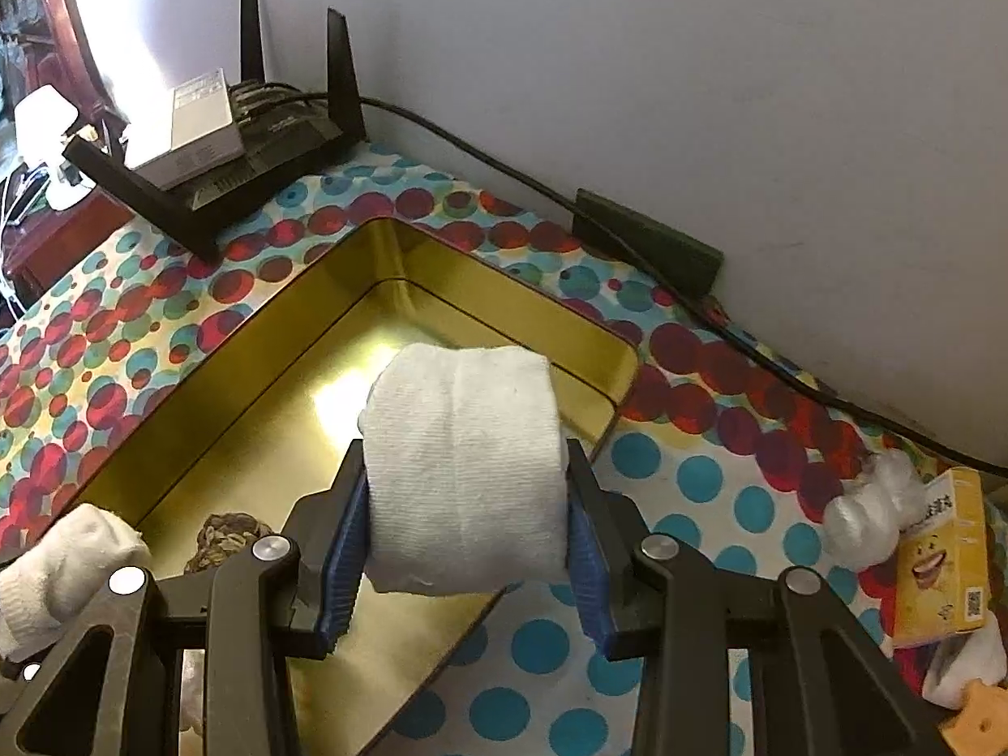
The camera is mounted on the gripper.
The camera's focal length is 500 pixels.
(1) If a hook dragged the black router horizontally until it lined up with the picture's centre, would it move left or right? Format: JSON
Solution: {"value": "right"}
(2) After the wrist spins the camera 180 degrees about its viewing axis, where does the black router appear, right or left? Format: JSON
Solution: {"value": "right"}
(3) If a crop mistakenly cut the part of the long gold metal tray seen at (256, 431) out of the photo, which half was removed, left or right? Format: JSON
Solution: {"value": "left"}
